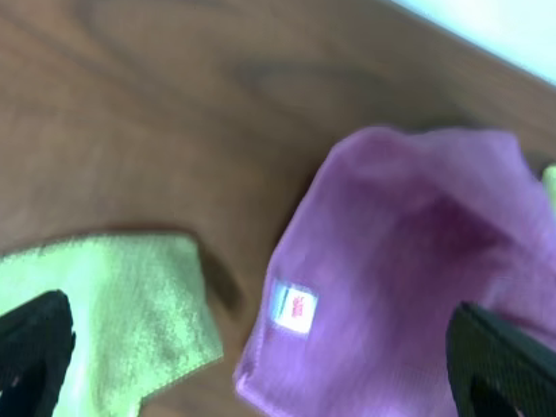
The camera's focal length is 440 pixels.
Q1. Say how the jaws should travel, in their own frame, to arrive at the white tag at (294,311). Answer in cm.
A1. right 1.9, down 9.5, forward 11.2

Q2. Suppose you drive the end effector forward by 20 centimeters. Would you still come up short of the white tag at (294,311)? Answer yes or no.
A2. No

